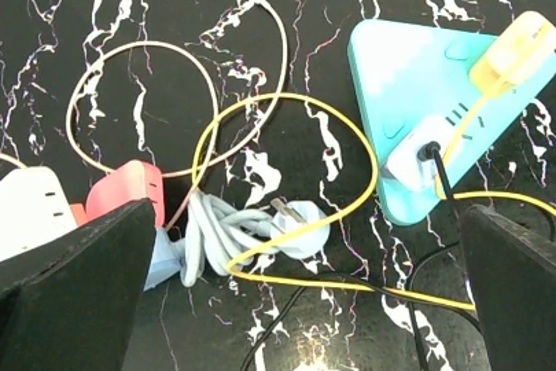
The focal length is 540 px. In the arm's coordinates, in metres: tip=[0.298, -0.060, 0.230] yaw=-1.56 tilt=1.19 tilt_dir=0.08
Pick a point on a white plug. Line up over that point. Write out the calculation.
White plug: pixel (413, 172)
Going straight down, the gripper lands at: (366, 274)
Offset right in the image ≈ 0.033 m
Offset up in the image ≈ 0.048 m
Image right, in the arm's axes = (cos(yaw), sin(yaw)) = (cos(-1.56), sin(-1.56)) = (0.011, -1.000)
Image up, in the arm's axes = (-sin(yaw), cos(yaw)) = (1.000, 0.011)
Move = offset right × image right + offset up × image up = 0.033 × (0.011, -1.000) + 0.048 × (1.000, 0.011) = (0.048, -0.032) m
Goal = tip + move = (0.298, -0.060) + (0.048, -0.032) = (0.346, -0.092) m
Length of the move = √(0.048² + (-0.032)²) = 0.058 m
Already lined up (within 0.02 m)? 0.058 ≥ 0.02, so no
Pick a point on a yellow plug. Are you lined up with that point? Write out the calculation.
Yellow plug: pixel (520, 50)
Going straight down, the gripper lands at: (366, 274)
Offset right in the image ≈ 0.095 m
Offset up in the image ≈ 0.115 m
Image right, in the arm's axes = (cos(yaw), sin(yaw)) = (cos(-1.56), sin(-1.56)) = (0.011, -1.000)
Image up, in the arm's axes = (-sin(yaw), cos(yaw)) = (1.000, 0.011)
Move = offset right × image right + offset up × image up = 0.095 × (0.011, -1.000) + 0.115 × (1.000, 0.011) = (0.116, -0.094) m
Goal = tip + move = (0.298, -0.060) + (0.116, -0.094) = (0.414, -0.154) m
Length of the move = √(0.116² + (-0.094)²) = 0.149 m
Lined up (within 0.02 m)? 0.149 ≥ 0.02, so no
